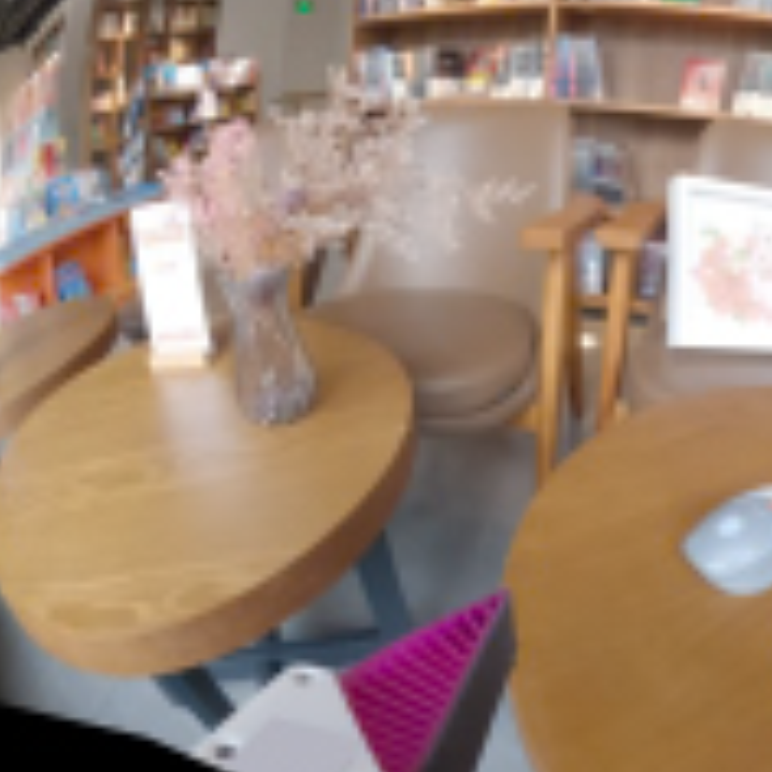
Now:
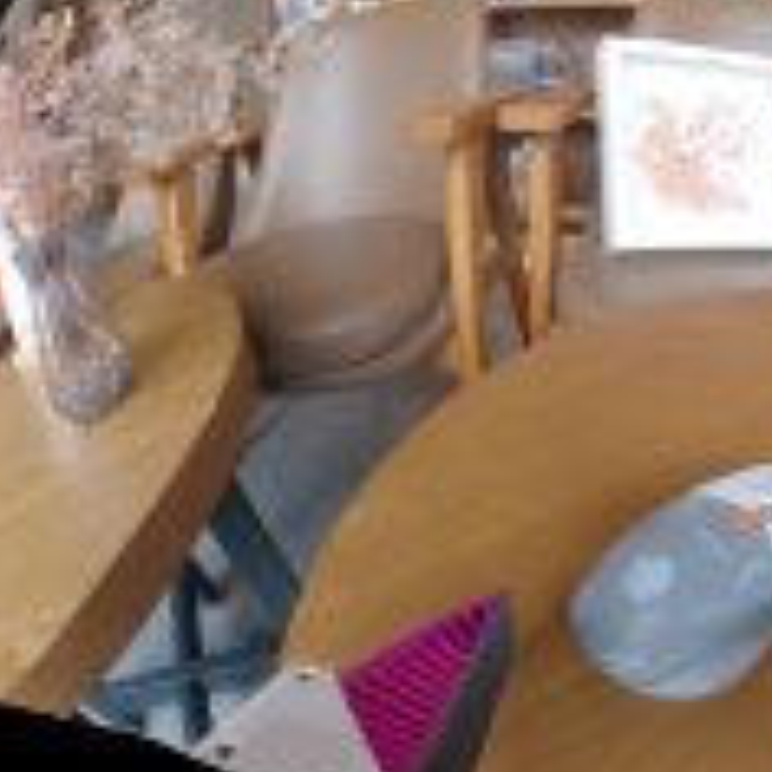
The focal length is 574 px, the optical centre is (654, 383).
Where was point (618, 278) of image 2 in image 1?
[676, 368]
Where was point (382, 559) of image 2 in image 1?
[564, 523]
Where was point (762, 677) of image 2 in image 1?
out of view
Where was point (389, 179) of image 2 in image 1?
[480, 263]
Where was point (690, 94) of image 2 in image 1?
[739, 224]
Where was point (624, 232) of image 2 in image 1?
[683, 333]
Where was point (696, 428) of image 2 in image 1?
[745, 468]
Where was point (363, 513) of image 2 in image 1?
[546, 499]
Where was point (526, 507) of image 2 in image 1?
[649, 501]
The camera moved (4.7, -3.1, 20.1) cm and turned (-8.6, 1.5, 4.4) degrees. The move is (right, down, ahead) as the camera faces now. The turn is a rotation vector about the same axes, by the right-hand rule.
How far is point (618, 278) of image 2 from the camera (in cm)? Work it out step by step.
Match in image 1: (676, 368)
Lens distortion: small
With the camera's turn undone = (676, 368) rotated by (8.6, -1.5, -4.4) degrees = (657, 280)
Disparity in x = 657 - 618 = 39 px
Pixels from centre = 657 - 654 = 3 px
Depth = (focal length × move right - pixels from centre × move ahead) / disparity = (574 × 4.7 - 3 × 20.1) / 39 = (2697.8 - 60.3) / 39 = 2637.5 / 39 = 67.6 cm
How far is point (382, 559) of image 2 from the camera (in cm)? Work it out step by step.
Match in image 1: (564, 523)
Lens distortion: too large to triangulate
Depth ≈ 22.3 cm
